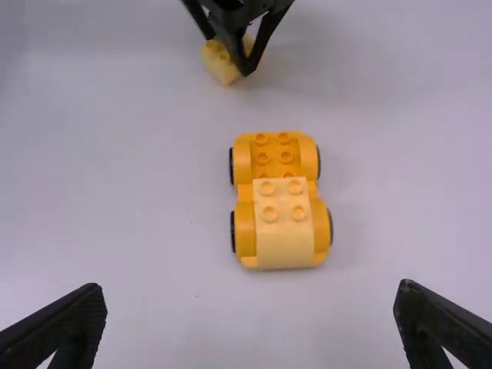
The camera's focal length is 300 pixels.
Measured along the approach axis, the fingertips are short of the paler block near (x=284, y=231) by 0.067 m.
